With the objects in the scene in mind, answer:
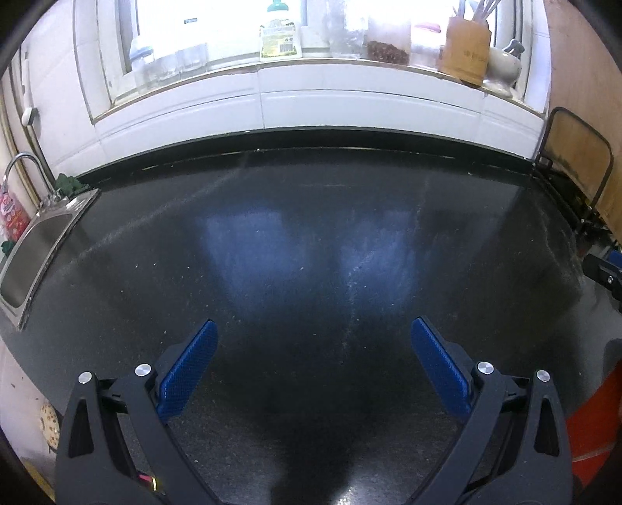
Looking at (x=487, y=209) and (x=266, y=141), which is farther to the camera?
(x=266, y=141)

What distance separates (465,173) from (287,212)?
1.146 feet

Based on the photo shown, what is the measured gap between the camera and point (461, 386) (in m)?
0.062

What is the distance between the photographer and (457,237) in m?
0.263

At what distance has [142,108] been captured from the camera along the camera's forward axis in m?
0.339

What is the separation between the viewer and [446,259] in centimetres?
24.0

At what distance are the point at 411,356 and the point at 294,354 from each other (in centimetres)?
9.7

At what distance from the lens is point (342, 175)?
1.154 ft

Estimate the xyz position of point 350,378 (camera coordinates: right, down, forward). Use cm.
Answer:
(3.1, 9.8, 16.7)

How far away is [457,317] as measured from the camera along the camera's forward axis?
0.193m

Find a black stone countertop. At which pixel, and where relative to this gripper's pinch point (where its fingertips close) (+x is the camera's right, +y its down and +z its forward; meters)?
[311, 241], offset (0.000, -0.047, 0.133)

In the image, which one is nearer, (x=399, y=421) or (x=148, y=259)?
(x=399, y=421)

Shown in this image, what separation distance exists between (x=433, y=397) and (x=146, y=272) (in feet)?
1.064

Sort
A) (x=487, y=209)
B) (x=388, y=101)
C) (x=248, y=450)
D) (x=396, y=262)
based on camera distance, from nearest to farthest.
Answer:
(x=248, y=450)
(x=396, y=262)
(x=487, y=209)
(x=388, y=101)

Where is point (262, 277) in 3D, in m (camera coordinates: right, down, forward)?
(-0.048, 0.025, 0.232)

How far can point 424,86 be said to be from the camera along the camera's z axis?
324 millimetres

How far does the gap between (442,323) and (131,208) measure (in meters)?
0.479

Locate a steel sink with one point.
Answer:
(35, 248)

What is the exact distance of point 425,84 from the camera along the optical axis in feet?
1.050
